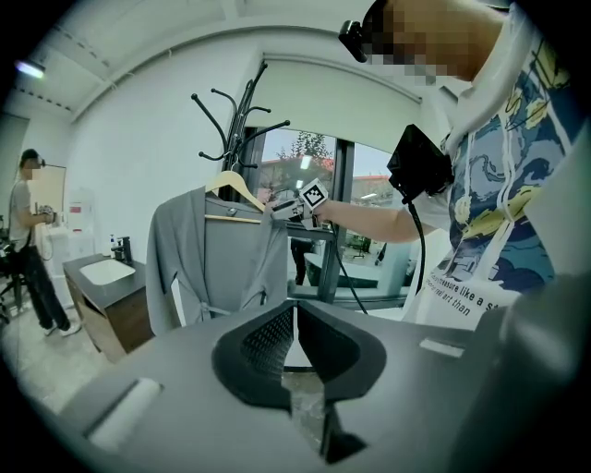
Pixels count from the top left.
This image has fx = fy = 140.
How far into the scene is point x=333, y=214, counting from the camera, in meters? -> Close to 0.473 meters.
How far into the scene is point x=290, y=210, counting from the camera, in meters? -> Close to 0.458 meters.
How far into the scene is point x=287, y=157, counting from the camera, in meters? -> Close to 0.925 meters.
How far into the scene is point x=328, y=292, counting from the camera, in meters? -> Close to 0.998 meters.
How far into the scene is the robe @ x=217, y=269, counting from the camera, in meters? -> Close to 0.426 meters.
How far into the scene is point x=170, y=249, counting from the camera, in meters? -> Close to 0.338 meters.
